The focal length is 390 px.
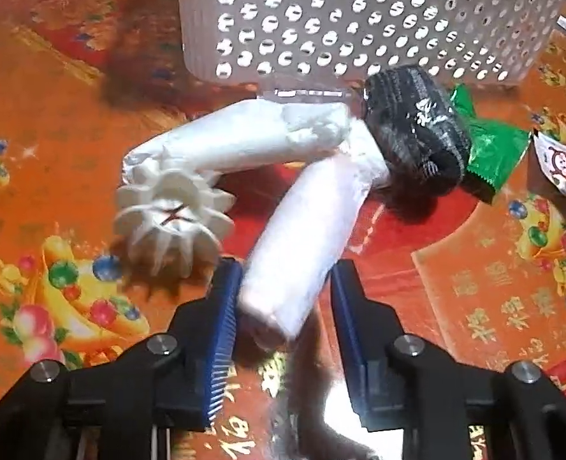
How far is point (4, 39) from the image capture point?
0.834 feet

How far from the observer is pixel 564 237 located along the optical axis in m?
0.186

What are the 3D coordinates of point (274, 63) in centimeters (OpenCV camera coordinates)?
(-0.5, -9.3, 20.7)

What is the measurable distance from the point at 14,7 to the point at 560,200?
0.523 m

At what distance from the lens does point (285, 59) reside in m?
0.206

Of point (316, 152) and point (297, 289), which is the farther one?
point (316, 152)

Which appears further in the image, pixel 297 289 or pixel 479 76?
pixel 479 76

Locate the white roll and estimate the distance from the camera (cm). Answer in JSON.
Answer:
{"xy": [305, 241], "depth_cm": 12.3}

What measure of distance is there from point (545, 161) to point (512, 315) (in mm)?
117

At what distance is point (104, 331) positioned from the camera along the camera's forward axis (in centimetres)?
13.4

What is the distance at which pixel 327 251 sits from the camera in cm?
12.5

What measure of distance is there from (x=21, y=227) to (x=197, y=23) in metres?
0.136

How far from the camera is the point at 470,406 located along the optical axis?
6.8 cm

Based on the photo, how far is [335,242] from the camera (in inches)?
5.11

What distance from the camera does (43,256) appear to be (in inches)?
5.79

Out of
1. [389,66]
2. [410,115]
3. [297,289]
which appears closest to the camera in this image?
[297,289]

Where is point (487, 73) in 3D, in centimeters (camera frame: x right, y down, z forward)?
(15.3, -11.1, 24.5)

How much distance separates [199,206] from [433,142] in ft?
0.332
